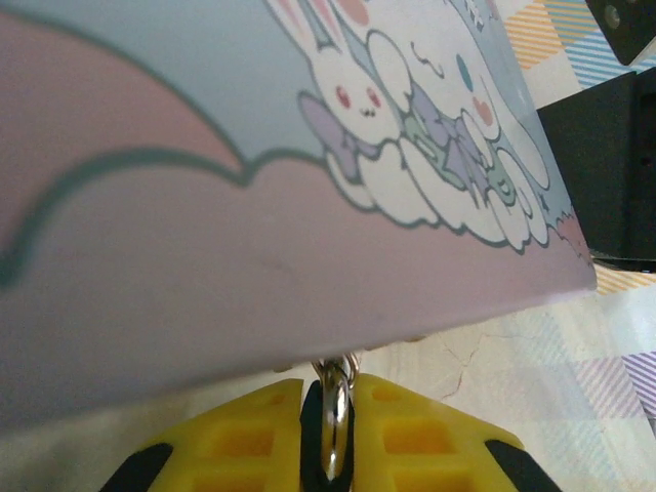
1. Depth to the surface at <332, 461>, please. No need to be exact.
Approximately 71 millimetres.
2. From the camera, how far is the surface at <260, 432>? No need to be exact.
Approximately 68 millimetres.
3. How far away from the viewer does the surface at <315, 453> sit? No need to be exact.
Approximately 73 millimetres.
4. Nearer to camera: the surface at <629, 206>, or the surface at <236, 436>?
The surface at <236, 436>.
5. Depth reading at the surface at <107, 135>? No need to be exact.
Approximately 45 millimetres.
